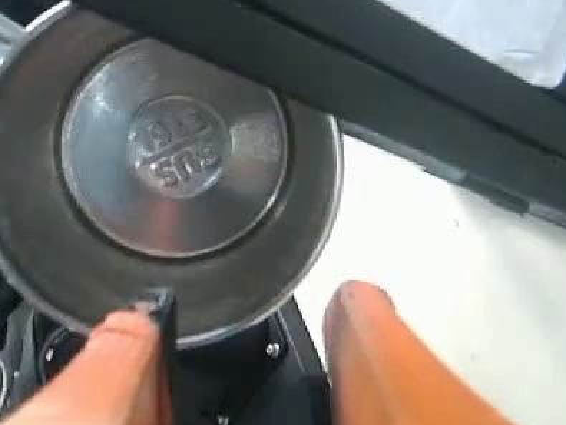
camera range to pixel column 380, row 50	5 inches.
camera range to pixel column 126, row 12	4 inches.
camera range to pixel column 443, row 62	5 inches.
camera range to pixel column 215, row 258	6 inches.
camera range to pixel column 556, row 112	6 inches.
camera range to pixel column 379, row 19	5 inches.
